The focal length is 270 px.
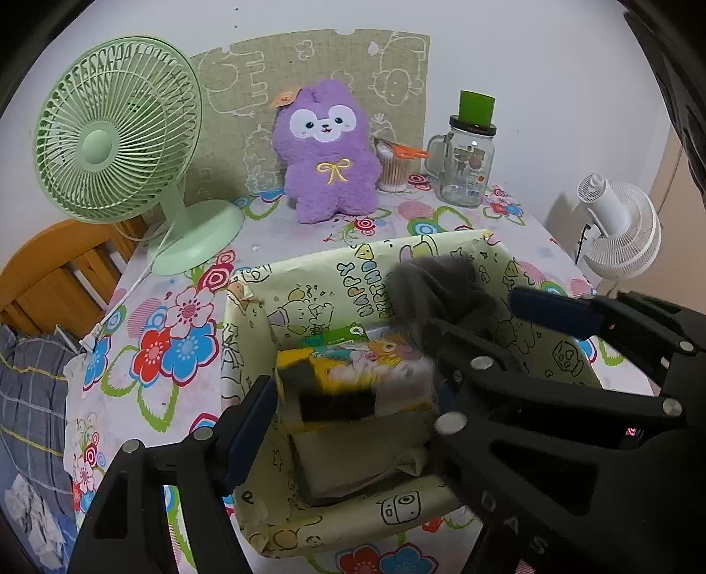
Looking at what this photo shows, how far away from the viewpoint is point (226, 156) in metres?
0.372

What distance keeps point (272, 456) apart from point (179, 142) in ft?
0.938

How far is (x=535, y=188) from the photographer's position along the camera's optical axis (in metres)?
0.535

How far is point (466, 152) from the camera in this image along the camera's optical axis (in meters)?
0.325

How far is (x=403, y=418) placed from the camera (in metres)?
0.167

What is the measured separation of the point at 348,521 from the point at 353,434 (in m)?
0.084

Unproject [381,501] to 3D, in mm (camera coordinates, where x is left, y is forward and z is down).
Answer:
(-10, 87, 76)

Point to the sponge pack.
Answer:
[358,375]

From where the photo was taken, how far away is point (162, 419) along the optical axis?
191 millimetres

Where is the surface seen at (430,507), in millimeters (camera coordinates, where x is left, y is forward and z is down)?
(-29, 80, 76)

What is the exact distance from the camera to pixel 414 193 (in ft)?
1.369

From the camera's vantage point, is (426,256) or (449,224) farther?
(449,224)

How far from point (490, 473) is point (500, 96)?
60.2cm

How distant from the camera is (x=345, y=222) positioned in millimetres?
364

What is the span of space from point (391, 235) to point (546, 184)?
54.1cm

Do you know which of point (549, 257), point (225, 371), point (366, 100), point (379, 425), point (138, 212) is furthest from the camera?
point (366, 100)

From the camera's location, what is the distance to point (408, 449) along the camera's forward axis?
0.153 metres

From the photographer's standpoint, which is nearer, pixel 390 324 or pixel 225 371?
pixel 225 371
